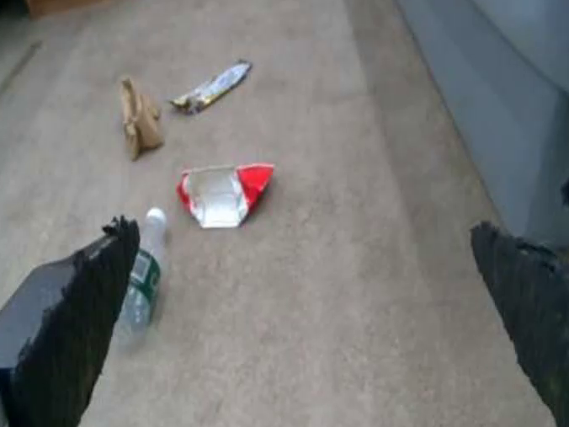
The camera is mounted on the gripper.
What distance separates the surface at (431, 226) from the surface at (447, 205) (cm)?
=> 4.3 cm
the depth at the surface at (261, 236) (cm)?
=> 62.6 cm
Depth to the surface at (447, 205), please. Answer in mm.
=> 607 mm
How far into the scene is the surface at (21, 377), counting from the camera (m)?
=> 0.060 m
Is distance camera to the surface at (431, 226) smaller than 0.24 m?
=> no
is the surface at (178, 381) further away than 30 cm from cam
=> yes
